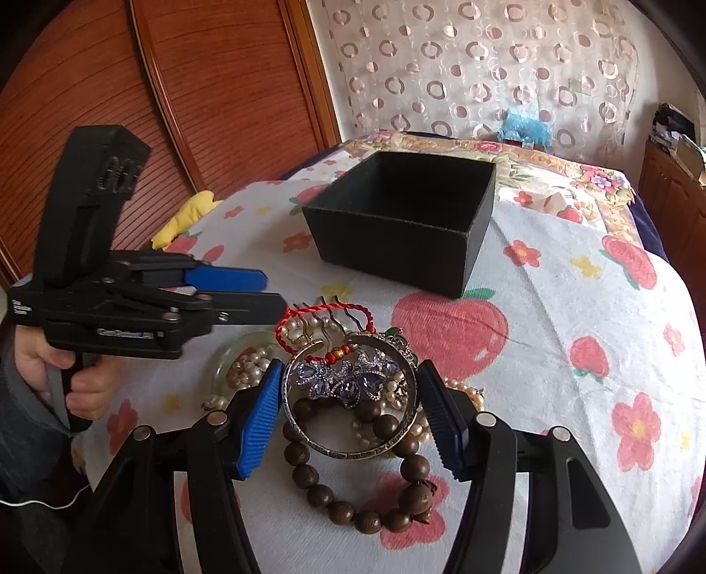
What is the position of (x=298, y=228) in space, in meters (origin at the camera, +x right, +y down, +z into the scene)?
(-0.059, -0.076, 0.291)

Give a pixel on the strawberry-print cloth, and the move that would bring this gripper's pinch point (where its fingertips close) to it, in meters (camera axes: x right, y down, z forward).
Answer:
(574, 308), offset (0.163, -0.028, 0.021)

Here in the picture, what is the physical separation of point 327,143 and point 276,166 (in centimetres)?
38.6

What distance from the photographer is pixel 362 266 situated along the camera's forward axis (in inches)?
8.41

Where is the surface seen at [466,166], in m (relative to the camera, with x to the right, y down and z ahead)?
(0.107, -0.122, 0.216)

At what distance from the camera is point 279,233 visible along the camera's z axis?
29.3cm

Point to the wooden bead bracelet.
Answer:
[349, 510]

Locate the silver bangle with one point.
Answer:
(353,451)

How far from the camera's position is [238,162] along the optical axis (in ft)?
2.902

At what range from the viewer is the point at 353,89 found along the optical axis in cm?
170.9

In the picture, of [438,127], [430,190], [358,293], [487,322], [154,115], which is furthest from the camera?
[438,127]

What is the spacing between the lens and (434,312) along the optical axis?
18.0 centimetres

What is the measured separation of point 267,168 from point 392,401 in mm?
1132

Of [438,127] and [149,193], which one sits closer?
[149,193]

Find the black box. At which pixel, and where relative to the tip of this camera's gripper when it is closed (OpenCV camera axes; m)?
(397, 220), offset (0.027, -0.084, 0.031)

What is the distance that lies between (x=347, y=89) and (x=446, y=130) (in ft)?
2.825

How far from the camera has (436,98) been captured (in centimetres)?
149.1

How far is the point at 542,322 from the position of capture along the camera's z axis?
0.152m

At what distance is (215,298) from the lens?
0.125 m

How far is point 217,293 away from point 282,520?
12.8cm

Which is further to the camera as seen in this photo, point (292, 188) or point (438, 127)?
point (438, 127)
